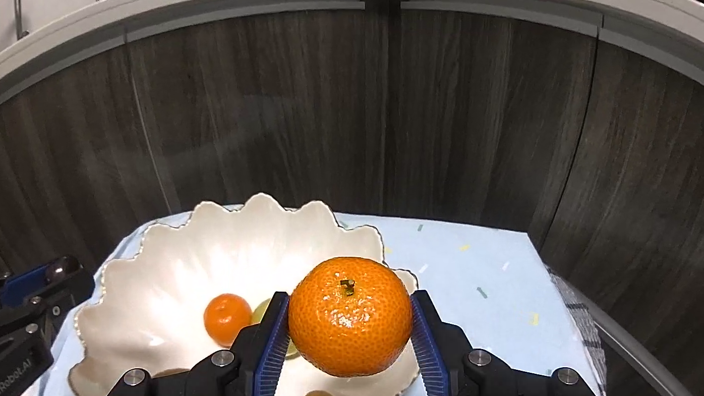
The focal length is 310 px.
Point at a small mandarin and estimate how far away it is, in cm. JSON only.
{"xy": [349, 309], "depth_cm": 9.4}
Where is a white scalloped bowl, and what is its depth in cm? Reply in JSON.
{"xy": [256, 250], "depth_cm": 30.7}
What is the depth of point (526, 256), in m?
0.320
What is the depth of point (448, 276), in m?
0.312
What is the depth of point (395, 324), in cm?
9.5
